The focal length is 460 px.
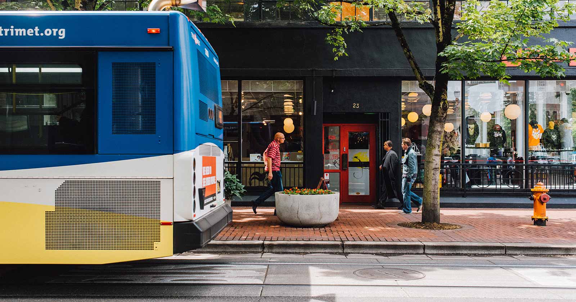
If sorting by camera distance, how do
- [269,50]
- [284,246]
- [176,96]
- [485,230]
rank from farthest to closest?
1. [269,50]
2. [485,230]
3. [284,246]
4. [176,96]

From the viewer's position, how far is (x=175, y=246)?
518 centimetres

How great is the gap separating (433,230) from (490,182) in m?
5.32

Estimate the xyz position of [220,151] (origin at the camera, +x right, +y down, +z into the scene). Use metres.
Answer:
(-1.03, 0.00, 7.04)

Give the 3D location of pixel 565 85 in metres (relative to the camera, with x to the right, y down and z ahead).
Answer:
(8.50, -2.03, 14.09)

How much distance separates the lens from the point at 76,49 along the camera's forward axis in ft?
17.1

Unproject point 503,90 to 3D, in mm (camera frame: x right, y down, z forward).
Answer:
(6592, -1864, 14031)

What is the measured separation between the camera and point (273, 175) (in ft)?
36.5

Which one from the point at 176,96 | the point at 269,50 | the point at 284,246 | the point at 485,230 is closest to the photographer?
the point at 176,96

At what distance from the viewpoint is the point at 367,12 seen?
1363 centimetres

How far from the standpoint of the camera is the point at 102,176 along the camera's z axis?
514 cm

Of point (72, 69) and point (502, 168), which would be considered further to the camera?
point (502, 168)

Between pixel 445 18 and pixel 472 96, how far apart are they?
16.9ft

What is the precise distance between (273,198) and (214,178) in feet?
24.3

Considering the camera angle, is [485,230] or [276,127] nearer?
[485,230]

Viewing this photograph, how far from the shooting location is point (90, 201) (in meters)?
5.14

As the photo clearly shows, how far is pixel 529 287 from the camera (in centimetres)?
576

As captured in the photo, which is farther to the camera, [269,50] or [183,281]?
[269,50]

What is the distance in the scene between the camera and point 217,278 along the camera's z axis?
610 centimetres

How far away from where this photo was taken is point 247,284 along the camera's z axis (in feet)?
19.0

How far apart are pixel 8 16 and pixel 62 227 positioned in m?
2.46

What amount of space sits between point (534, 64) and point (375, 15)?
18.2 feet

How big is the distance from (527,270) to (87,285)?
604 cm
